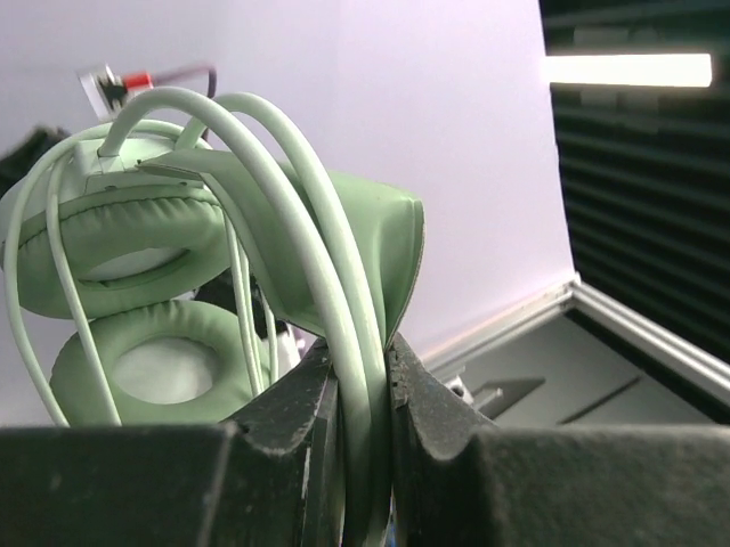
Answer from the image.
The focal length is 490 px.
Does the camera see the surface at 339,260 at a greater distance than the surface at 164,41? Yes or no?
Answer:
no
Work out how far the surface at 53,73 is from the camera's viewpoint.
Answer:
approx. 0.57 m
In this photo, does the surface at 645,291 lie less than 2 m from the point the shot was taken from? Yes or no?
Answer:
no
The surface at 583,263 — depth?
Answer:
approx. 3.32 m
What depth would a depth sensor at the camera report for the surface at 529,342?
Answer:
approx. 3.82 m
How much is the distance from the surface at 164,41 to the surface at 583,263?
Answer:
approx. 3.24 m
